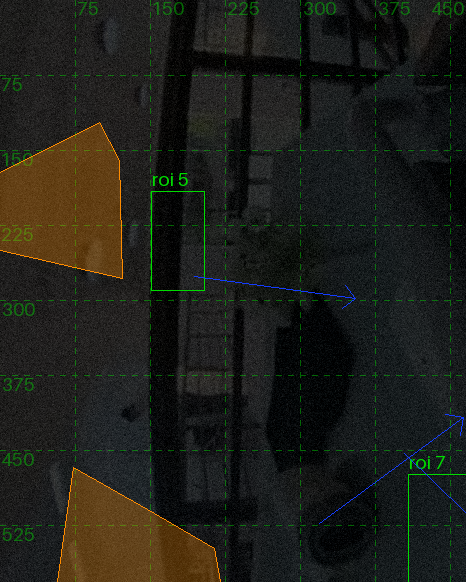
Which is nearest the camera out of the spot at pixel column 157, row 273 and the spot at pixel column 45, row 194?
Pretty sure it's the spot at pixel column 157, row 273.
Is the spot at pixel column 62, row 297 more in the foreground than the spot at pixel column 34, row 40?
no
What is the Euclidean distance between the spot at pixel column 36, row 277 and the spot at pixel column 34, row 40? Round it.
approx 3.6 m
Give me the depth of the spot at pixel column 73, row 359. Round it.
It's about 4.9 m away.
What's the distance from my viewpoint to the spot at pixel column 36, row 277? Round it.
5.0 m, roughly.
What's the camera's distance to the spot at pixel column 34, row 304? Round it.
Looks like 5.1 m.
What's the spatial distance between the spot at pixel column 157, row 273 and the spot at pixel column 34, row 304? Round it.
My estimate is 5.1 m.
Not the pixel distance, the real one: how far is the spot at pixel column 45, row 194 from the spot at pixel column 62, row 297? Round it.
Approximately 1.8 m.
